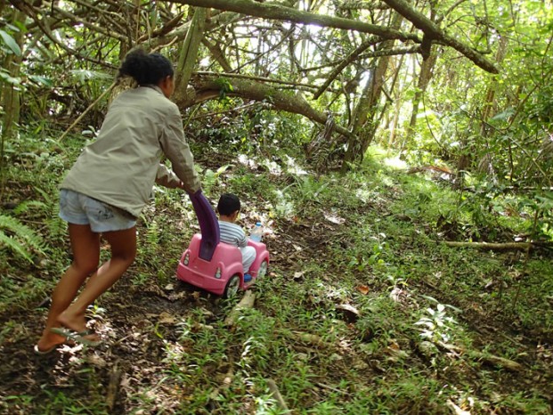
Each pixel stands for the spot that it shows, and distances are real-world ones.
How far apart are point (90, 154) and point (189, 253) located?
1582 mm

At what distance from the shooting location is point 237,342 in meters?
3.53

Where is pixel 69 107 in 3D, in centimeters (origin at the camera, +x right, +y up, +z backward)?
(-354, 171, -768)

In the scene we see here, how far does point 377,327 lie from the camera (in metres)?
4.01

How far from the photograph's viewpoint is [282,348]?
3.57m

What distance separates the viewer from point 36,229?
4.32 meters

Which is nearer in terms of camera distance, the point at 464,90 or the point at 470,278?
the point at 470,278

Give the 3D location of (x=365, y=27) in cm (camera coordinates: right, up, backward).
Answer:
(101, 205, -507)

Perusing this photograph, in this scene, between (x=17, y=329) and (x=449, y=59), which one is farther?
(x=449, y=59)

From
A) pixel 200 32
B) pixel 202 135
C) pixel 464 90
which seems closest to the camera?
pixel 200 32

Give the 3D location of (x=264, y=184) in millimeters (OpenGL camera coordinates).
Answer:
(-207, 377, -7432)

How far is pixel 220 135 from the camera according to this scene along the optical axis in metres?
9.03

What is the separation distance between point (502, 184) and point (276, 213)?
301 cm

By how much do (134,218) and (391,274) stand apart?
3.25 m

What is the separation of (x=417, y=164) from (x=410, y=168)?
0.69 meters

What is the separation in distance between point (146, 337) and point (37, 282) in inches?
39.3

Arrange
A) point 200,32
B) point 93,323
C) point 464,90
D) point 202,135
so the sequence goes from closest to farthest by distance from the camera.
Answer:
point 93,323
point 200,32
point 202,135
point 464,90

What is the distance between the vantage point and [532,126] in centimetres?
512

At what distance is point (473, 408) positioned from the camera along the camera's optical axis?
3.28 metres

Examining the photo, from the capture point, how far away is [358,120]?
32.6 ft

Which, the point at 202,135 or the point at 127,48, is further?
the point at 202,135

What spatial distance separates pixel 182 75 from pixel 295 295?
3956 mm

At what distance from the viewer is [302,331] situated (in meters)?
3.90
